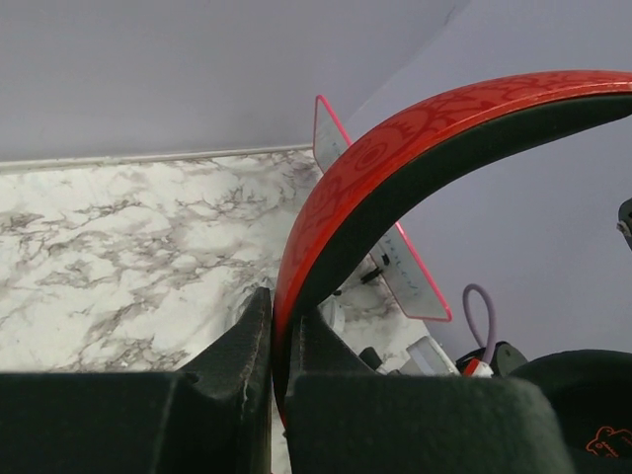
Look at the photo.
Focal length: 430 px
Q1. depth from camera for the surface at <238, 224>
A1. around 79.2 cm

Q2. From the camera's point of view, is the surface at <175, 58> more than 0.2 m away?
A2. yes

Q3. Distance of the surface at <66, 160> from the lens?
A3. around 64.0 cm

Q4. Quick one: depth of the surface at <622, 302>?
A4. around 76.3 cm

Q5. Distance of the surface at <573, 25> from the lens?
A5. around 72.8 cm

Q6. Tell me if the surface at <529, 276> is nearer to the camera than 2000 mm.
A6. yes

